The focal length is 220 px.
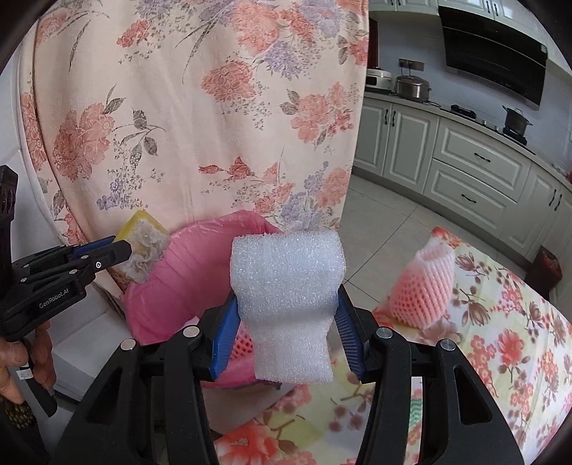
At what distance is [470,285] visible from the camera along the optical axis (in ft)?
0.938

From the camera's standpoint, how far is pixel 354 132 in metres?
0.521

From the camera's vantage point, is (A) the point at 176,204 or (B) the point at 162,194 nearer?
(B) the point at 162,194

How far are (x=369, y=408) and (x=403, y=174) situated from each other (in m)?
1.712

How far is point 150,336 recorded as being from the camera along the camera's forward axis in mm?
210

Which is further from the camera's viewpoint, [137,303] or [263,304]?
[137,303]

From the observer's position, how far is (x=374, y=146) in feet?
5.235

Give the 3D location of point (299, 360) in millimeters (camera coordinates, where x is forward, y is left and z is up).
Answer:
(127, -8, -80)

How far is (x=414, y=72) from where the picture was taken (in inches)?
51.92

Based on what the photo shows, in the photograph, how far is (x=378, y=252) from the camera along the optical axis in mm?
1193

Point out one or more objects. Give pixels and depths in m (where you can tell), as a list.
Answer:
- tabletop [518,358]
- pink foam net sleeve [421,290]
- white foam block [288,297]: 0.103 m

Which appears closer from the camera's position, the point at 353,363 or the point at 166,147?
the point at 353,363

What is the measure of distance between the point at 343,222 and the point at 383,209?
36.6cm

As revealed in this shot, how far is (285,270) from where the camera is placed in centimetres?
9.9

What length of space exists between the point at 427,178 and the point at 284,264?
1.703 metres

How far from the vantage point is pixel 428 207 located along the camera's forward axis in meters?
1.472

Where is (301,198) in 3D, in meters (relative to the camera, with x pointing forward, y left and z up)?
(0.521, -0.033, 0.091)

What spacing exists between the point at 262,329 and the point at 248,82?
0.333 metres
